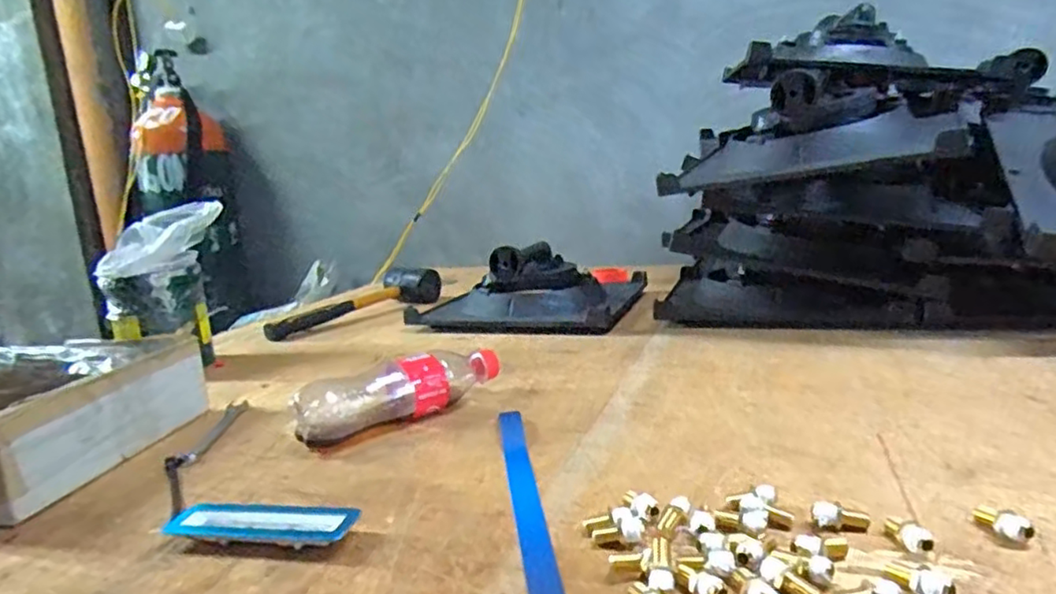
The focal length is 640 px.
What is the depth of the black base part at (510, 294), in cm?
92.2
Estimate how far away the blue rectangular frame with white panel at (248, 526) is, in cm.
38.8
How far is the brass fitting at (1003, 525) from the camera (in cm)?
33.3
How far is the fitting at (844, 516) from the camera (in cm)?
34.9
